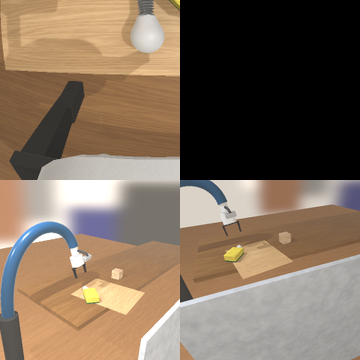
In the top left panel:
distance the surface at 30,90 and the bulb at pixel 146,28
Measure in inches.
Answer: 7.2 inches
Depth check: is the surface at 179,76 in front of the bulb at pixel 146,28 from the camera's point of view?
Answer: No
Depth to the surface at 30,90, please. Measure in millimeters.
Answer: 275 millimeters
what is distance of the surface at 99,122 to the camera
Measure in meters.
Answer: 0.254 meters
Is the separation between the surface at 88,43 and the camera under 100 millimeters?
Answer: No
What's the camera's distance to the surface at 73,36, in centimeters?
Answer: 22.6 centimeters
